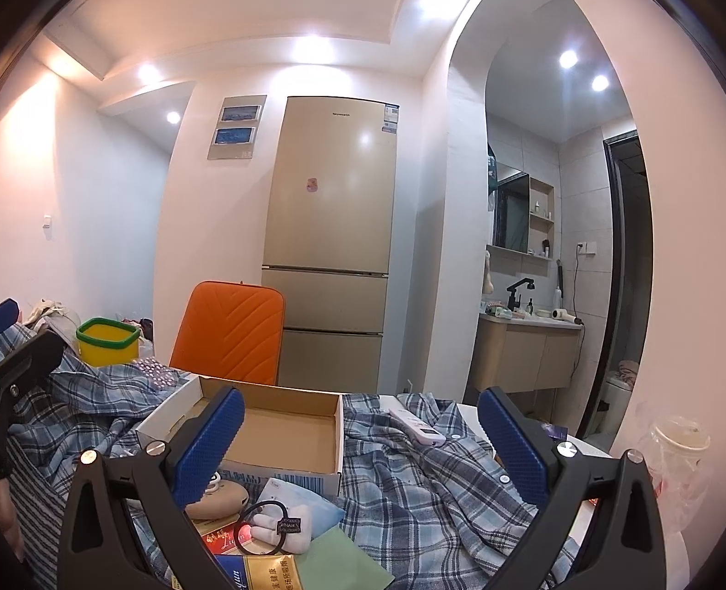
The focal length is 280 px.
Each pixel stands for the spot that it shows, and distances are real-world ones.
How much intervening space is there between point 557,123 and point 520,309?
1.519 meters

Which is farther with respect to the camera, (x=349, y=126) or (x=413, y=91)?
(x=413, y=91)

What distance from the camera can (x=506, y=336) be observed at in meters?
1.302

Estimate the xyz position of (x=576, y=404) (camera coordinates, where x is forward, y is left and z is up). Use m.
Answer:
(1.427, -1.486, -0.737)

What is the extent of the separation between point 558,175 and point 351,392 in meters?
2.288

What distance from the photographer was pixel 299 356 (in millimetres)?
1147

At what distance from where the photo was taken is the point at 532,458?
0.197ft

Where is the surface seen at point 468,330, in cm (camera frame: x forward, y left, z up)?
(130.1, -51.6, -16.9)

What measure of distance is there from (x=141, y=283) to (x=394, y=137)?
3.211 metres

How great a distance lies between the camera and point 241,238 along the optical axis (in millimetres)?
1568

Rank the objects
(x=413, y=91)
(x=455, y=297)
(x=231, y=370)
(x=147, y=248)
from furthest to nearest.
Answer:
(x=147, y=248), (x=413, y=91), (x=455, y=297), (x=231, y=370)

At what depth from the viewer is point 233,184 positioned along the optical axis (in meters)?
1.532

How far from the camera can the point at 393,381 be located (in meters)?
1.762

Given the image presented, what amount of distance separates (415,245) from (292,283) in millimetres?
845

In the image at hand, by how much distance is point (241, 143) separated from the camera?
1.511m

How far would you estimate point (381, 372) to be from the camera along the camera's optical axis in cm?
173.4

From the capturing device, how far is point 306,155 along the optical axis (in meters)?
1.084

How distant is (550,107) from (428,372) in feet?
6.637

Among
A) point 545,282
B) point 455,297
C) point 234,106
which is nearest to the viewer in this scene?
point 455,297

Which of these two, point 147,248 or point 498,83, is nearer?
point 498,83

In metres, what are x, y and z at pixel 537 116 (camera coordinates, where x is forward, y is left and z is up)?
(1.518, -1.326, 1.379)

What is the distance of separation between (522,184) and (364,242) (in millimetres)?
1380
